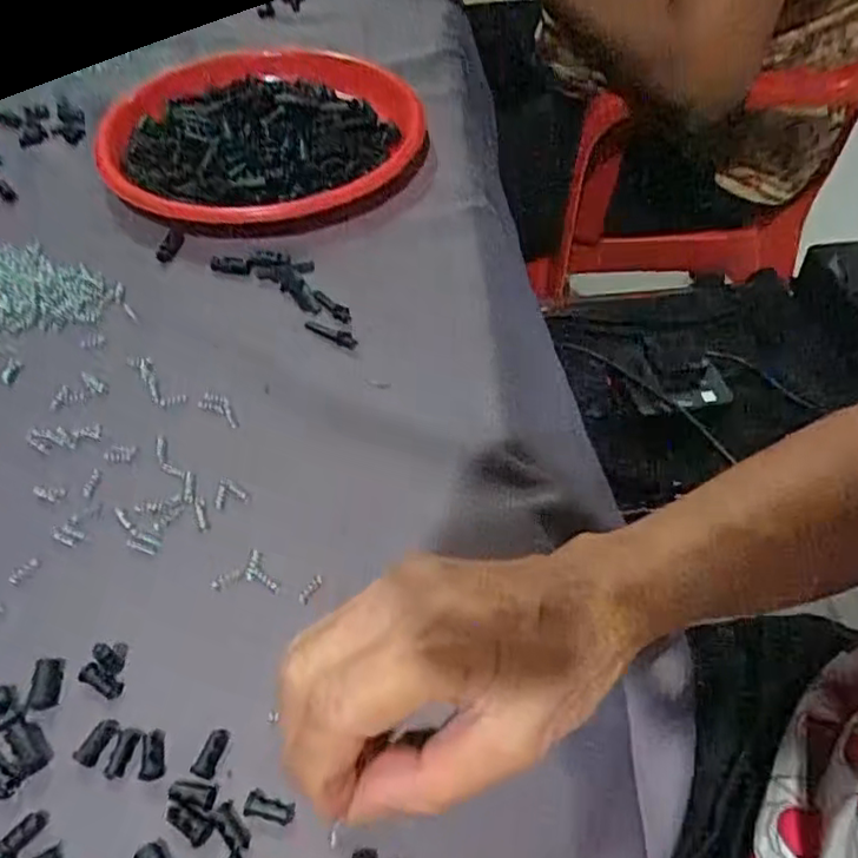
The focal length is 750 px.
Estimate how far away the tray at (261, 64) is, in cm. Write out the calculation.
Endpoints: (95, 138), (427, 138)
Physical span ≈ 23.1 cm
Span in the image = 427 - 95 = 332 px
Depth = focal length · physical span / span in the image = 750 · 23.1 / 332 = 52.2 cm
